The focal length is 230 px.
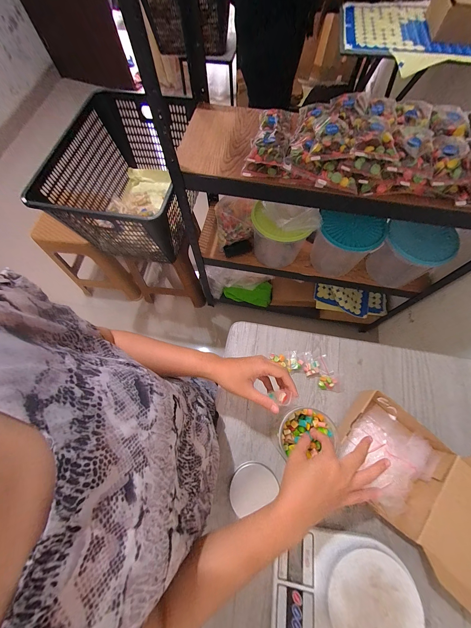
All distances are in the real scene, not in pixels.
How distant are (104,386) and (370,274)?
0.95 m

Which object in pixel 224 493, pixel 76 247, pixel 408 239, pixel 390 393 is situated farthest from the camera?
pixel 76 247

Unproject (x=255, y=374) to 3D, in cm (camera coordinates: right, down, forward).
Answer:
(3.0, 9.1, 35.0)

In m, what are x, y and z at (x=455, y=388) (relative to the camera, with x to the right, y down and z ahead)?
(0.462, 0.157, 0.493)

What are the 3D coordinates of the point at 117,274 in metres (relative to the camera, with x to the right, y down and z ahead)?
(-0.672, -0.225, 1.334)

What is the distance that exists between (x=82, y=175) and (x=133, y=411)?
0.98m

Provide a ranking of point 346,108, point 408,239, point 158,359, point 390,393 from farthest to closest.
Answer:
point 408,239, point 346,108, point 390,393, point 158,359

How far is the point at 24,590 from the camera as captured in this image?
14.3 centimetres

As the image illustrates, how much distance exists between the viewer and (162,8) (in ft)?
5.22

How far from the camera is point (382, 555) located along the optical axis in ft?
1.22

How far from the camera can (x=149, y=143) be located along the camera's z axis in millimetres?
1023

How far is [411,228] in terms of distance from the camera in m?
0.68

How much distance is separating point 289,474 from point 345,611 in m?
0.27

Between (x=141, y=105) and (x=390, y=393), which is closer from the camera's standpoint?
(x=390, y=393)

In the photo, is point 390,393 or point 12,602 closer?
point 12,602

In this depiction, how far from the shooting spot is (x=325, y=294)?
1194 millimetres

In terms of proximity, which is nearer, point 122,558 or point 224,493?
point 122,558

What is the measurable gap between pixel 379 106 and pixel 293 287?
2.431 feet

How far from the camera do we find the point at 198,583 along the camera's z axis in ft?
0.86

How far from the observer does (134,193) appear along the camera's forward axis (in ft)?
3.52

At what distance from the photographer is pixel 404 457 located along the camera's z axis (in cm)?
43.0

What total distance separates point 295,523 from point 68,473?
0.799ft

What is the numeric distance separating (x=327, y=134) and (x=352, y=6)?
3.004 ft
